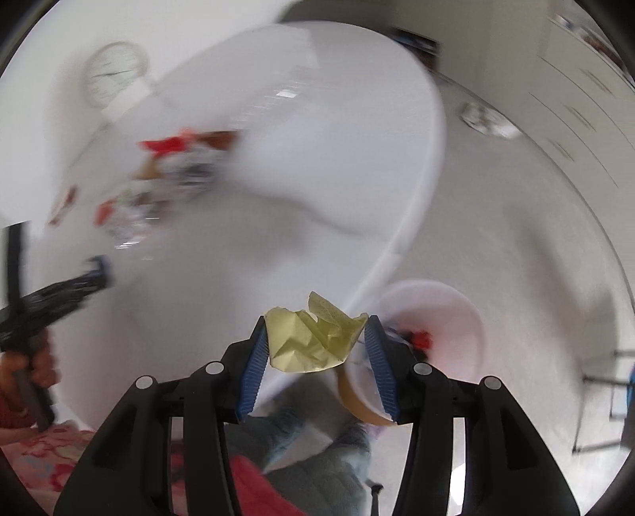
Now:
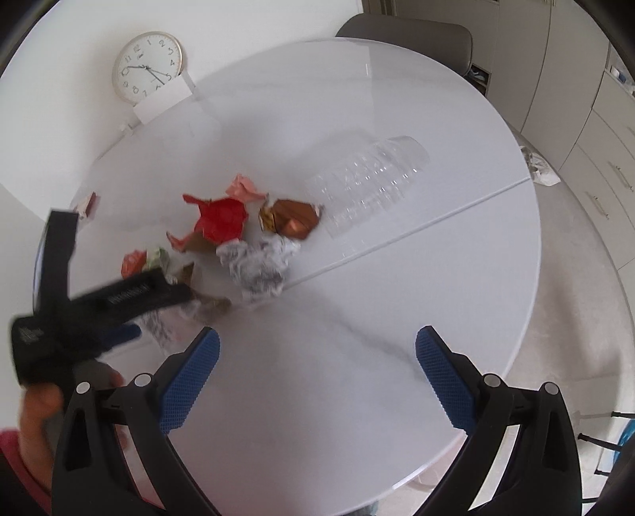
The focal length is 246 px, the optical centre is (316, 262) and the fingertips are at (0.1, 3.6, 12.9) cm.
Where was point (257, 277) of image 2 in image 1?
[189, 171]
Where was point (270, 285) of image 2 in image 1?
[200, 176]
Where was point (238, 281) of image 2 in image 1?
[176, 178]
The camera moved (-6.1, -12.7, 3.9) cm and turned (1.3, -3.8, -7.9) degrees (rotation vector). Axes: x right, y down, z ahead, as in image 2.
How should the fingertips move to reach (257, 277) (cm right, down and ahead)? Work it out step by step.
In image 1: (189, 171)
Lens distortion: too large to triangulate
Depth ≈ 20.9 cm
Right of the camera = (x − centre x) × depth / focal length = (257 − 316) × 20.9 / 246 = -5.0 cm
Down from the camera = (y − centre y) × depth / focal length = (277 − 262) × 20.9 / 246 = 1.3 cm
Offset = (right, down, depth) − fingertips = (-5.0, 1.3, 20.9) − (0.1, 3.6, 12.9) = (-5.1, -2.3, 8.0) cm
Between the fingers? no
